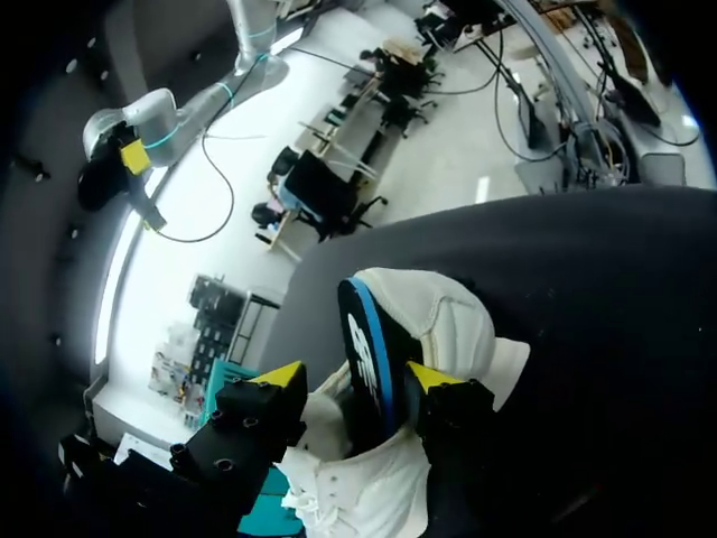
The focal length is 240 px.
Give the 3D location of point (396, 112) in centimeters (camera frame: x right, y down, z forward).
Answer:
(49.0, -215.5, 257.4)

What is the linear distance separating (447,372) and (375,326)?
0.040 meters

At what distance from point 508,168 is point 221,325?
2.936 metres

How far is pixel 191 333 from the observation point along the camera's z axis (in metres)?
2.157

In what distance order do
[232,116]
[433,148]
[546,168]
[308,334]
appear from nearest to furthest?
[308,334] < [546,168] < [433,148] < [232,116]

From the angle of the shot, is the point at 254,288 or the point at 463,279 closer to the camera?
the point at 463,279

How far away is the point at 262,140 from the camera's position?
2.695 m

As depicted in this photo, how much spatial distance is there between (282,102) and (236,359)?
3.764 metres

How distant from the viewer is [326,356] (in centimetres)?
36.5

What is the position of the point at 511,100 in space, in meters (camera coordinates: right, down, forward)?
(1.265, -1.452, 1.242)

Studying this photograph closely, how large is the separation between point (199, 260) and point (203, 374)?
138.1 cm

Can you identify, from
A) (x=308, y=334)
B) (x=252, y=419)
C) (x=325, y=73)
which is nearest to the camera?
(x=252, y=419)

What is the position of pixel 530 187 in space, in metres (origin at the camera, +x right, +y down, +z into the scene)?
(0.693, -0.354, 0.724)

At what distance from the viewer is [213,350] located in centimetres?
220.6

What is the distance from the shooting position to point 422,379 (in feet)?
0.283

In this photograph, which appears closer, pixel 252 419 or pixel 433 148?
pixel 252 419

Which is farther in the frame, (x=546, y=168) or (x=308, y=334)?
(x=546, y=168)

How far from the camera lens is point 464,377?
0.096 meters

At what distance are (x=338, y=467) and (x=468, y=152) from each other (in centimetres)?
194.9

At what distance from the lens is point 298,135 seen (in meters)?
2.912

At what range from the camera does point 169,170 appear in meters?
2.148

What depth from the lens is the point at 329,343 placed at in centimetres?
37.5

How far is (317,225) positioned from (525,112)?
2.049 metres
